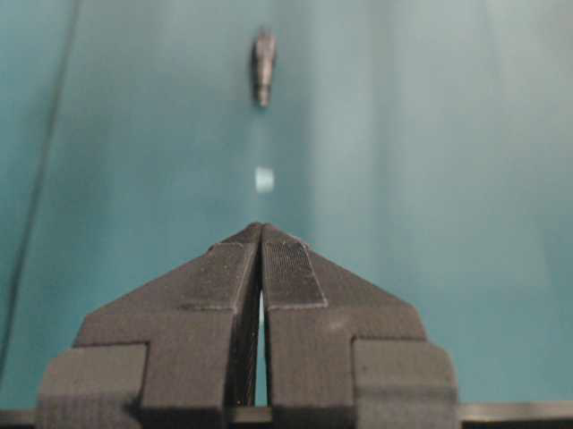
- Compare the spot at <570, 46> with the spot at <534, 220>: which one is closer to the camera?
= spot at <534, 220>
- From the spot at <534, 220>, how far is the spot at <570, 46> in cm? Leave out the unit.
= 13.8
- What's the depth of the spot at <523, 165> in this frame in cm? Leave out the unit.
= 34.6
